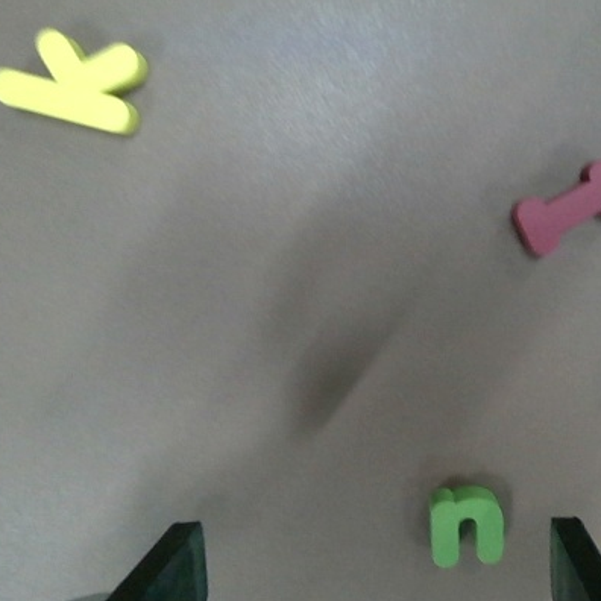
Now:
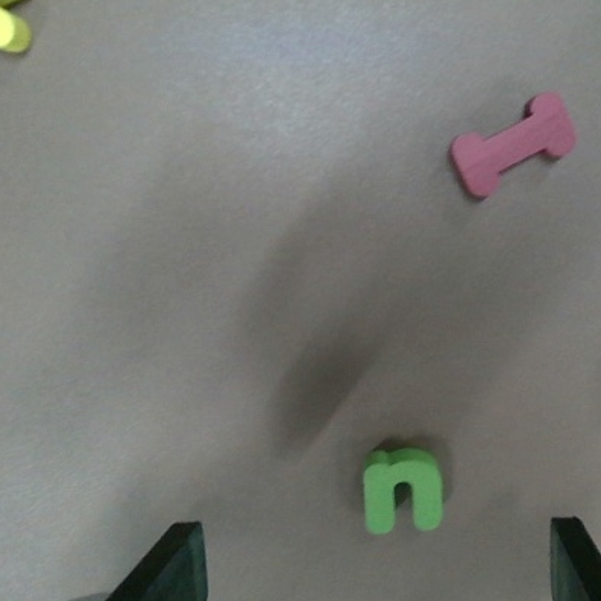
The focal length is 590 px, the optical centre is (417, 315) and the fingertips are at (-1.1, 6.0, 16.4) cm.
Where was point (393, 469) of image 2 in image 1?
[458, 507]
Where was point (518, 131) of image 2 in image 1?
[577, 196]
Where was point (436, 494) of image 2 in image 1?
[498, 530]
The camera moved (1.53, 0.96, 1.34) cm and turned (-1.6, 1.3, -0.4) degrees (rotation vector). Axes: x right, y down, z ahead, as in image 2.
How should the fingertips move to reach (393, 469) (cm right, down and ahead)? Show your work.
Match in image 1: (458, 507)
Lens distortion: small
With the camera's turn undone = (458, 507) rotated by (1.6, -1.3, 0.4) degrees = (443, 489)
Disparity in x = 443 − 393 = 50 px
Pixels from centre = 443 − 417 = 26 px
Depth = (focal length × move right − pixels from centre × move ahead) ÷ disparity = (590 × 1.53 − 26 × 1.34) ÷ 50 = (902.7 − 34.84) ÷ 50 = 867.86 ÷ 50 = 17.4 cm
Right of the camera = (x − centre x) × depth ÷ focal length = (393 − 417) × 17.4 ÷ 590 = -0.7 cm
Down from the camera = (y − centre y) × depth ÷ focal length = (469 − 315) × 17.4 ÷ 590 = 4.5 cm
From the fingertips = (right, down, depth) − fingertips = (-0.7, 4.5, 17.4) − (-1.1, 6.0, 16.4) = (0.4, -1.5, 1.0) cm
If I closed now, would that point be between the fingertips? maybe
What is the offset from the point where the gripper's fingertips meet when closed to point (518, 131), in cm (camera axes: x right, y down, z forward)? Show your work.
Match in image 1: (577, 196)
Lens distortion: small
With the camera's turn undone = (577, 196) rotated by (1.6, -1.3, 0.4) degrees = (565, 181)
Disparity in y = 181 − 131 = 50 px
Pixels from centre = 181 − 315 = -134 px
Depth = (focal length × move down − pixels from centre × move ahead) ÷ disparity = (590 × 0.96 − (-134) × 1.34) ÷ 50 = (566.4 − (-179.56)) ÷ 50 = 745.96 ÷ 50 = 14.9 cm
Right of the camera = (x − centre x) × depth ÷ focal length = (518 − 417) × 14.9 ÷ 590 = 2.6 cm
Down from the camera = (y − centre y) × depth ÷ focal length = (131 − 315) × 14.9 ÷ 590 = -4.6 cm
From the fingertips = (right, down, depth) − fingertips = (2.6, -4.6, 14.9) − (-1.1, 6.0, 16.4) = (3.7, -10.6, -1.5) cm
If I closed now, would that point be between the fingertips? no
